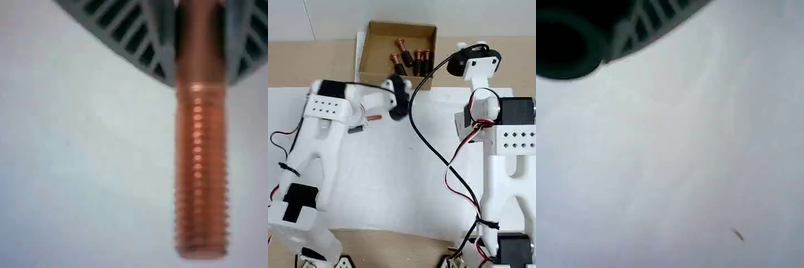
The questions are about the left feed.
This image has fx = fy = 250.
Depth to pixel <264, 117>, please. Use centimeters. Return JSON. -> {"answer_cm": 15.7}
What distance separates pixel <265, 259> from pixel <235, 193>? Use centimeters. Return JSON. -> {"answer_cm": 6.7}
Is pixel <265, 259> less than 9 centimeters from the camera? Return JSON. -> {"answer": false}
